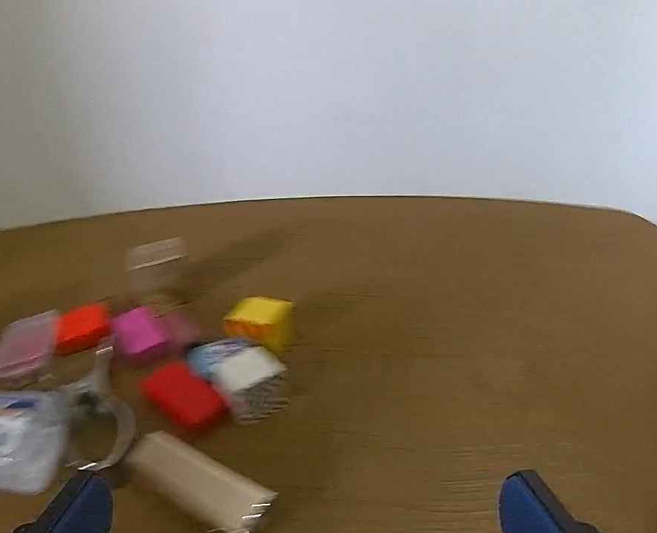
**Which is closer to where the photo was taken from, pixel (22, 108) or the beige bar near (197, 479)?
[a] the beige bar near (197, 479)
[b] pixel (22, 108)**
[a] the beige bar near (197, 479)

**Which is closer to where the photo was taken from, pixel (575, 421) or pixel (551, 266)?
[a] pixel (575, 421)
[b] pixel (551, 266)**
[a] pixel (575, 421)

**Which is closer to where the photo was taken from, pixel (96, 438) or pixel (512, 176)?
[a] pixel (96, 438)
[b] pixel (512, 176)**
[a] pixel (96, 438)

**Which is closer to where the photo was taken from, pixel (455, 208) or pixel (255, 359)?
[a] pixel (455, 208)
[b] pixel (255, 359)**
[b] pixel (255, 359)

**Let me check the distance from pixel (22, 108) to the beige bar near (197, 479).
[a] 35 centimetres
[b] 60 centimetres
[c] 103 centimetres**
[b] 60 centimetres

